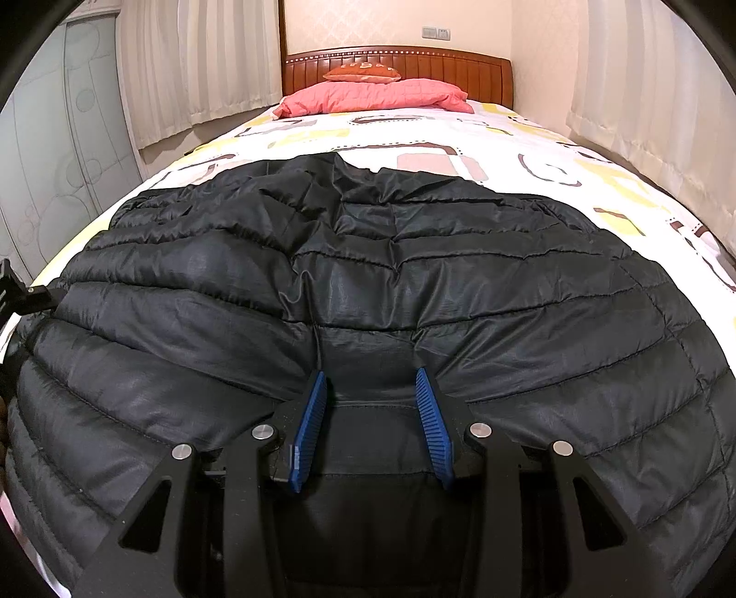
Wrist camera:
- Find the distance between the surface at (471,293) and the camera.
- About 5.1 in.
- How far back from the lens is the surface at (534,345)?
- About 4.7 in.
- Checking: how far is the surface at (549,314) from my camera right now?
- About 5.0 in.
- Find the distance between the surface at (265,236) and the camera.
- About 5.3 in.
